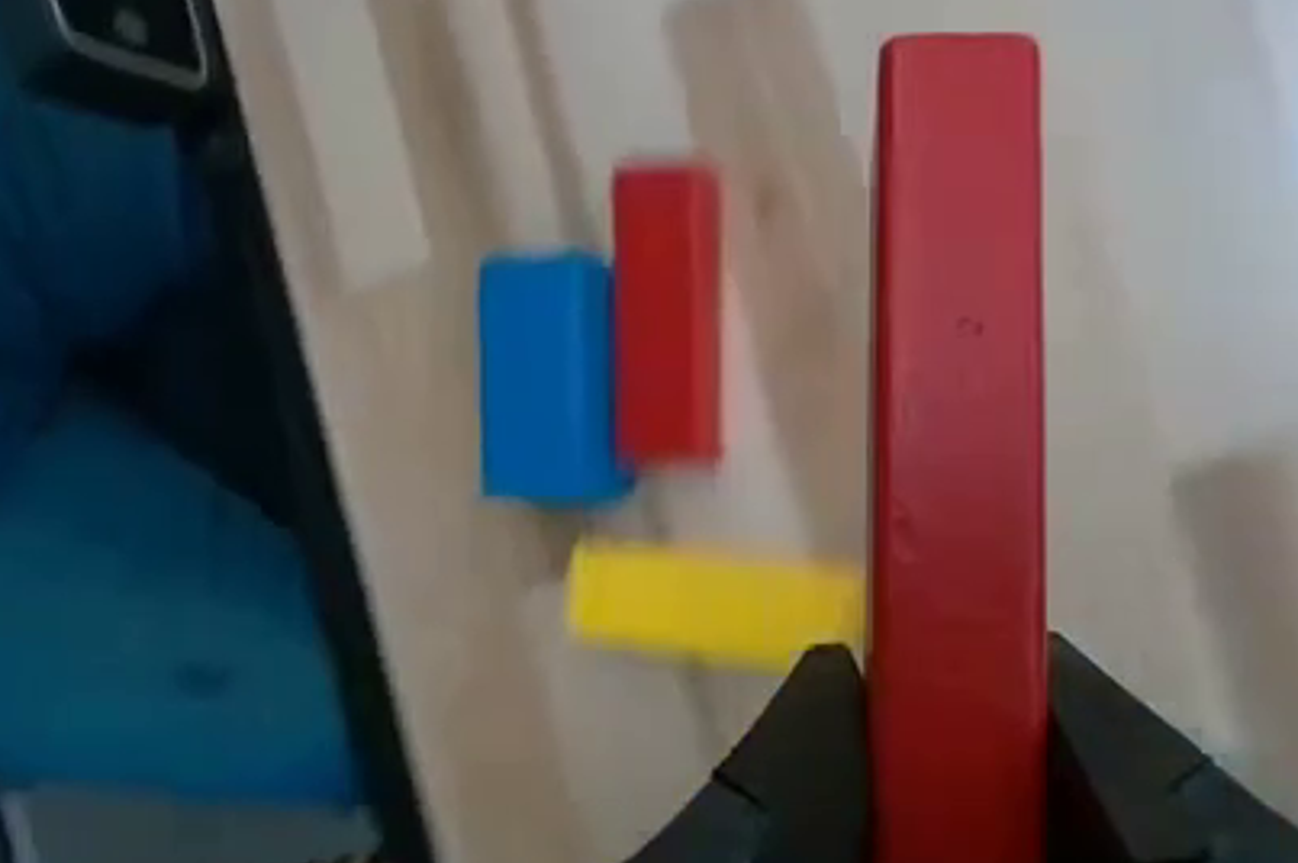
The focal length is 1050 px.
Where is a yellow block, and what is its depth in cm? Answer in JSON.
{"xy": [713, 606], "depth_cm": 26.5}
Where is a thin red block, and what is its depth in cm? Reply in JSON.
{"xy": [958, 642], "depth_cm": 8.4}
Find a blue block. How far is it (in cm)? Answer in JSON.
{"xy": [549, 375], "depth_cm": 25.9}
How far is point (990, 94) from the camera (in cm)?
9.1
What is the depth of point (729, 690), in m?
0.280
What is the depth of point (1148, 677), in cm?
24.3
